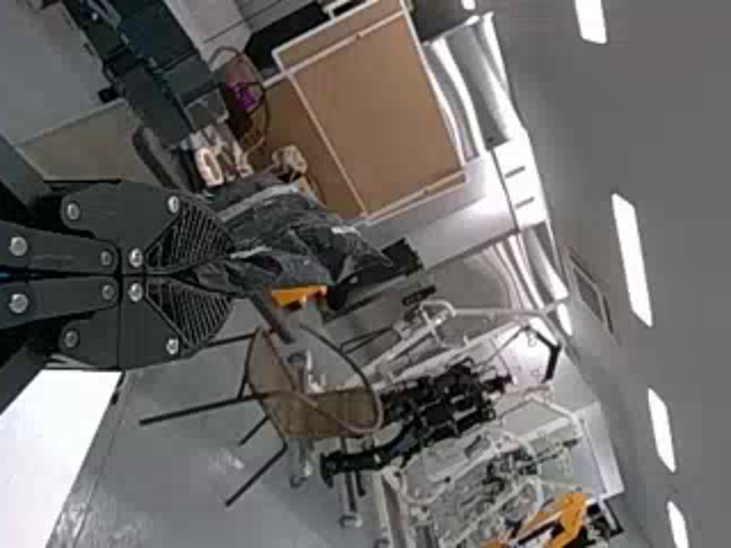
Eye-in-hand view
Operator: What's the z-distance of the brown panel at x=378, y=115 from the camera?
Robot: approx. 12.3 feet
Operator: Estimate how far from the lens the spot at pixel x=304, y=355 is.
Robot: approx. 11.6 feet
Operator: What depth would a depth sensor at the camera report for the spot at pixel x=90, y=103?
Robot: approx. 9.0 feet
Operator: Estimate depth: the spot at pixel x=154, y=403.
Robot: approx. 6.8 feet
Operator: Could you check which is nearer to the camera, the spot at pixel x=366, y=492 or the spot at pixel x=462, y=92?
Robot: the spot at pixel x=366, y=492
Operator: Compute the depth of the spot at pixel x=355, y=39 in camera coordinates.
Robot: approx. 11.5 feet
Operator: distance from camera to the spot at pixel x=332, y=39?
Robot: approx. 11.5 feet
